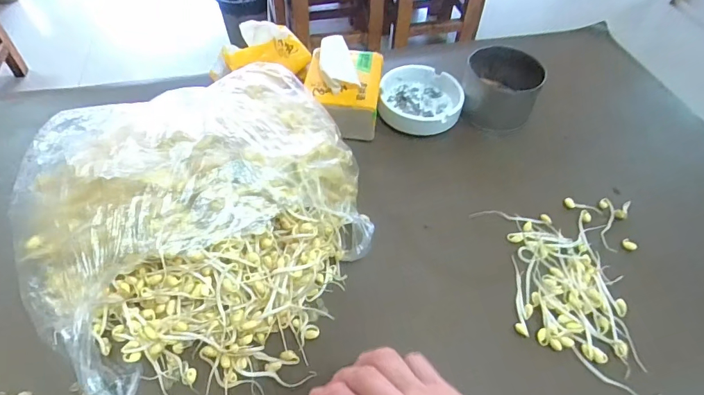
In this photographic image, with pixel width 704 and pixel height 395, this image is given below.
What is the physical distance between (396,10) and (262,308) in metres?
1.76

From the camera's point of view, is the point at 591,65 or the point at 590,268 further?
the point at 591,65

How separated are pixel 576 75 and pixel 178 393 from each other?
766 millimetres

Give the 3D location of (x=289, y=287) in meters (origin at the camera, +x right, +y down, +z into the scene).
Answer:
(-0.049, 0.071, 0.335)

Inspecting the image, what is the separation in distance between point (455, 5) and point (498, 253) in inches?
75.47

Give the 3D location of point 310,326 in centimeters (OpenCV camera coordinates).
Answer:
(-3.3, 10.4, 34.6)

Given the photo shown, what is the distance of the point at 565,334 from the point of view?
0.35 m

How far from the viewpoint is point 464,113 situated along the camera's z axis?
50.2cm

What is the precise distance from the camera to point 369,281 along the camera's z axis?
16.99 inches

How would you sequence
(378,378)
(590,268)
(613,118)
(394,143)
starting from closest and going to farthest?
(378,378), (590,268), (394,143), (613,118)

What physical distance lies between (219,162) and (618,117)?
0.67 m

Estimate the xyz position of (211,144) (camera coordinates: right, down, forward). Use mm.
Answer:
(-111, -42, 336)

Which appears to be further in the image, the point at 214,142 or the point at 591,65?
the point at 591,65

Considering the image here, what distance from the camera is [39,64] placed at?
2096mm

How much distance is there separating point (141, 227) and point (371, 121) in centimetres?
26.3

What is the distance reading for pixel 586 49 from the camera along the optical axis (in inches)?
28.14

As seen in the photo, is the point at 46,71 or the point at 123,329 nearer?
the point at 123,329

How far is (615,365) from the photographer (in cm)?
33.1

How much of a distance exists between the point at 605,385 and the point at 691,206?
41.0 cm

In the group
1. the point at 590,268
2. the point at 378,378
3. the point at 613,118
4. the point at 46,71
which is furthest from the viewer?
the point at 46,71

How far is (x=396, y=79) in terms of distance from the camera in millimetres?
537

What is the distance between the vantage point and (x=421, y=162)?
0.50 m

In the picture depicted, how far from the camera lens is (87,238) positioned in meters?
0.29
